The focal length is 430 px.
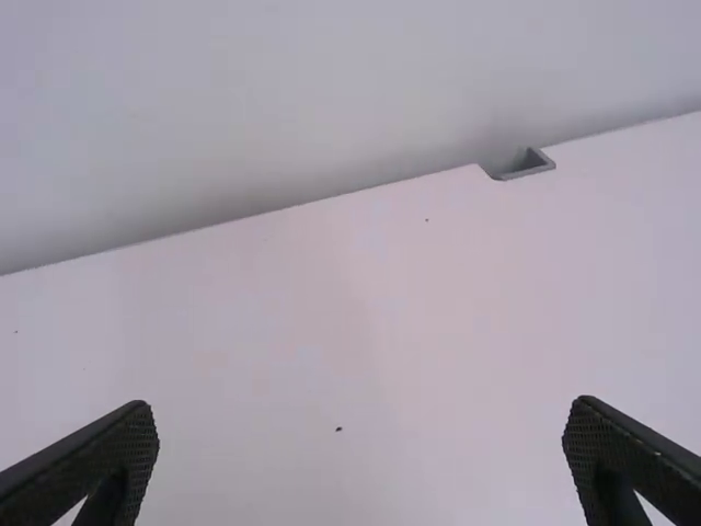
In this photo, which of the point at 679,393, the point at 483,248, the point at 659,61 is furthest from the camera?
the point at 659,61

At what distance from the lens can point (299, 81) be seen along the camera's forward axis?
0.303m

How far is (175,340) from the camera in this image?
0.261 metres

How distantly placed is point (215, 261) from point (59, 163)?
119mm

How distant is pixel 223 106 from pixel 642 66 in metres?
0.394

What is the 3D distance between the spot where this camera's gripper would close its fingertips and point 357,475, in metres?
0.135

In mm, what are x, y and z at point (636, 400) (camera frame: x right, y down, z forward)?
(156, 75, 238)

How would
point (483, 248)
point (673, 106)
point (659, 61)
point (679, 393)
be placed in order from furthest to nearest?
point (673, 106), point (659, 61), point (483, 248), point (679, 393)

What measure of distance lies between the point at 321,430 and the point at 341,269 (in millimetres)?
114

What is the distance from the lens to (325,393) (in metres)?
0.239

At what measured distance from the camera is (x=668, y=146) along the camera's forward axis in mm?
410

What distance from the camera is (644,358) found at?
0.838ft

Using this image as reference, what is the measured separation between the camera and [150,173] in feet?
1.015

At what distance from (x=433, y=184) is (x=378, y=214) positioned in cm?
6.2

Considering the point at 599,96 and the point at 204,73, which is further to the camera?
the point at 599,96

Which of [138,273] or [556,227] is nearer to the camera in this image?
[138,273]

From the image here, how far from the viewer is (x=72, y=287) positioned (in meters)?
0.288

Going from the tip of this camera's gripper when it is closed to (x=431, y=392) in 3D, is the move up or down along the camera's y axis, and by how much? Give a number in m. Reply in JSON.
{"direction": "down", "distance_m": 0.036}

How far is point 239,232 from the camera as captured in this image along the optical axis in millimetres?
325

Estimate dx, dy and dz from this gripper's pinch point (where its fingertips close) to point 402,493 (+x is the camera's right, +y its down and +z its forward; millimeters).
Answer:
(20, 75, 111)

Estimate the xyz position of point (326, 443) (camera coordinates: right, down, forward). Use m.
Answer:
(-0.017, 0.091, 0.221)

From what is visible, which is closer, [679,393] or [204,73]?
[679,393]

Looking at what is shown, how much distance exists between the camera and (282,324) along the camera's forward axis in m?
0.269

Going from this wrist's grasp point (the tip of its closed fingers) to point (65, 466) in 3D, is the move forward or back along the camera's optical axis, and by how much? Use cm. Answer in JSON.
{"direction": "back", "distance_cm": 2.8}

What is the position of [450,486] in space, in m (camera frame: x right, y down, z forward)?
(0.044, 0.107, 0.208)

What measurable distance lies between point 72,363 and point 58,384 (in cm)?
1.4

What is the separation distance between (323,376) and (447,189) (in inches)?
7.82
